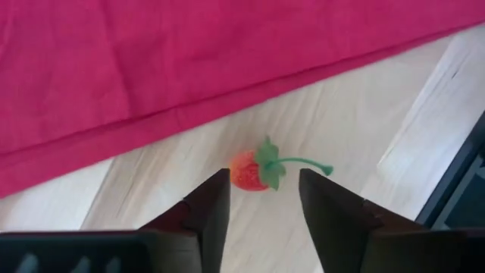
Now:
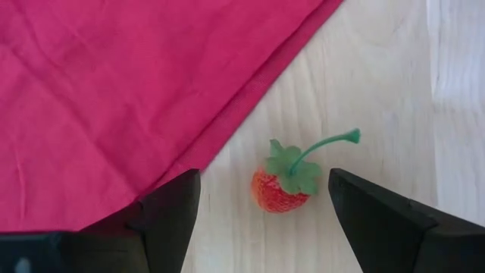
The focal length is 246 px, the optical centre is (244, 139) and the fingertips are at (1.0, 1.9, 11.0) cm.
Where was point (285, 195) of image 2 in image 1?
[256, 181]
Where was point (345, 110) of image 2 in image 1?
[322, 141]
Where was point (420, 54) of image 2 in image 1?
[390, 133]
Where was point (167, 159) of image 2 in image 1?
[173, 101]
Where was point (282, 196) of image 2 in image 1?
[253, 180]
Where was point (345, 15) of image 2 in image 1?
[366, 75]
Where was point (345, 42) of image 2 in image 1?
[353, 94]
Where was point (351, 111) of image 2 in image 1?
[327, 144]
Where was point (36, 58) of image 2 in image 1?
out of view
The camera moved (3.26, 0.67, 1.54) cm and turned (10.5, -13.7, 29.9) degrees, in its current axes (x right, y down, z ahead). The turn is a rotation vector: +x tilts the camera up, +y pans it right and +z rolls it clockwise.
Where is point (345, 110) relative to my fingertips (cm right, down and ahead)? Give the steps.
Match in image 1: (322, 141)
Lens distortion: small
Corrected for the turn = (322, 141) rotated by (-10.5, 13.7, -29.9) degrees = (392, 127)
Parallax in x = 392 - 345 = 47 px
Pixels from centre = 392 - 244 = 148 px
Depth = (focal length * move right - pixels from centre * move ahead) / parallax = (246 * 3.26 - 148 * 1.54) / 47 = (801.96 - 227.92) / 47 = 574.04 / 47 = 12.2 cm
Right of the camera = (x - centre x) * depth / focal length = (345 - 244) * 12.2 / 246 = 5.0 cm
Down from the camera = (y - centre y) * depth / focal length = (110 - 139) * 12.2 / 246 = -1.4 cm
Offset = (right, down, depth) - fingertips = (5.0, -1.4, 12.2) - (1.0, 1.9, 11.0) = (4.0, -3.3, 1.2) cm
Is that point where the fingertips would close? no
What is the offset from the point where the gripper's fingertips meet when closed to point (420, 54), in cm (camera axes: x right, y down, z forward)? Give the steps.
Match in image 1: (390, 133)
Lens distortion: small
Corrected for the turn = (390, 133) rotated by (-10.5, 13.7, -29.9) degrees = (462, 78)
Parallax in x = 462 - 420 = 42 px
Pixels from centre = 462 - 244 = 218 px
Depth = (focal length * move right - pixels from centre * move ahead) / parallax = (246 * 3.26 - 218 * 1.54) / 42 = (801.96 - 335.72) / 42 = 466.24 / 42 = 11.1 cm
Right of the camera ~ 8.1 cm
Down from the camera ~ -3.8 cm
Offset = (right, down, depth) - fingertips = (8.1, -3.8, 11.1) - (1.0, 1.9, 11.0) = (7.1, -5.7, 0.1) cm
Is that point where the fingertips would close? no
